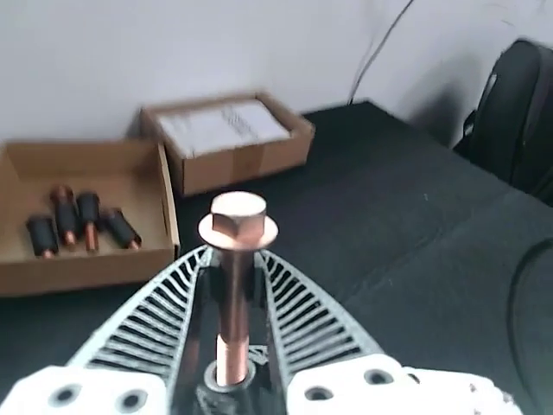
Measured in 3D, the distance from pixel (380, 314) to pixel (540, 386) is 16.2 cm.
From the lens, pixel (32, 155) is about 44.8 cm away.
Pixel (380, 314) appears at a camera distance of 38.3 cm.
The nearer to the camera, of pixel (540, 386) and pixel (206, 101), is pixel (540, 386).
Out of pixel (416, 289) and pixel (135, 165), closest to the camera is pixel (416, 289).
